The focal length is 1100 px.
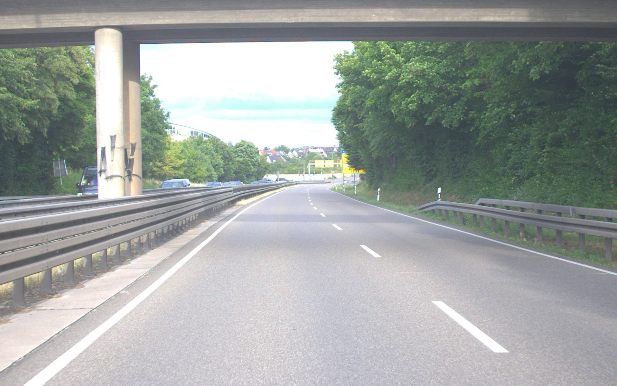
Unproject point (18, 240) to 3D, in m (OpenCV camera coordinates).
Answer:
(-3.02, 0.54, 11.55)

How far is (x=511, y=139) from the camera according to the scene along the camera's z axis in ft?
171

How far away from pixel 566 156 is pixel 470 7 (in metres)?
21.3

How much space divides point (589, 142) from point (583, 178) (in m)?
2.72

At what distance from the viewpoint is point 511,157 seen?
5260 cm

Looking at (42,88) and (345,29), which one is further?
(42,88)

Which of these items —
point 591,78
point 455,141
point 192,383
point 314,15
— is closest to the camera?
point 192,383

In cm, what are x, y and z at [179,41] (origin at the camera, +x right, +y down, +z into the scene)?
(-311, -357, 2692)

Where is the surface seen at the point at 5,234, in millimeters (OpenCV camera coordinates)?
(-3009, 451, 11015)

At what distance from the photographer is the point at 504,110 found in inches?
1928

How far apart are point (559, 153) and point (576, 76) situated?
149 inches

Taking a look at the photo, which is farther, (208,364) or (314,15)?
(314,15)

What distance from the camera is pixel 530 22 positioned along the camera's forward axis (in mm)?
23201

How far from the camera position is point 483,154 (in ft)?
203

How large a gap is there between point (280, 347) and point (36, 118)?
5495 centimetres

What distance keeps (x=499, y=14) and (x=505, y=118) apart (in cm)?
3012

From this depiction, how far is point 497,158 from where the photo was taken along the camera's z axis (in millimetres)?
59130

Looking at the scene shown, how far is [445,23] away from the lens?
2364 cm

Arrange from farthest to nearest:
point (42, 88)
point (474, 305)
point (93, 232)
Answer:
point (42, 88) → point (93, 232) → point (474, 305)

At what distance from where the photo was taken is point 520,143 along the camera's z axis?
50381 millimetres

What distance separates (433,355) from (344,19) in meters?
14.9

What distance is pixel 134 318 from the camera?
38.8 feet

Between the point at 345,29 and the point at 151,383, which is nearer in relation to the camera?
the point at 151,383
